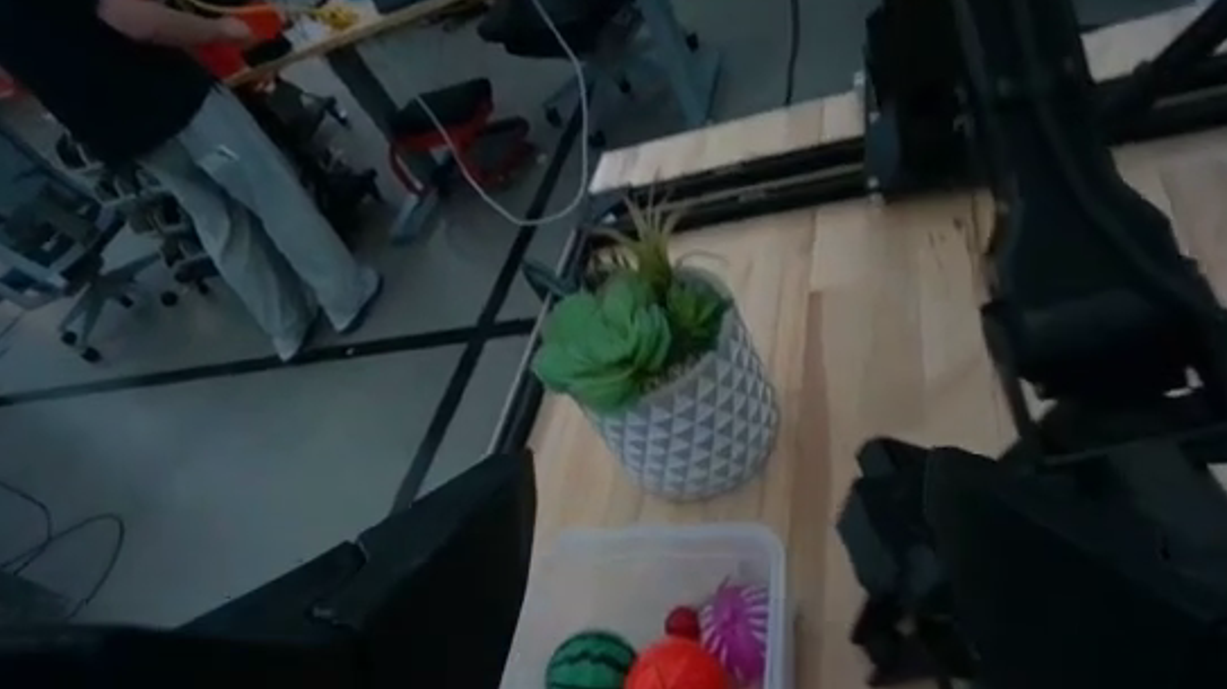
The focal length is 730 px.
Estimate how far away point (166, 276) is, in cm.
347.5
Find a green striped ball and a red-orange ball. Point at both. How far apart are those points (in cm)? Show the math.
Green striped ball: at (590, 660), depth ≈ 43.2 cm
Red-orange ball: at (676, 683), depth ≈ 39.8 cm
Gap across the image ≈ 5.1 cm
Depth gap = 43.2 - 39.8 = 3.4 cm
Total distance = √(gap across the image² + depth gap²) = √(5.1² + 3.4²) = 6.1 cm
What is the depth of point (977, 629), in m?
0.093
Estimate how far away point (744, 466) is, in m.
0.539
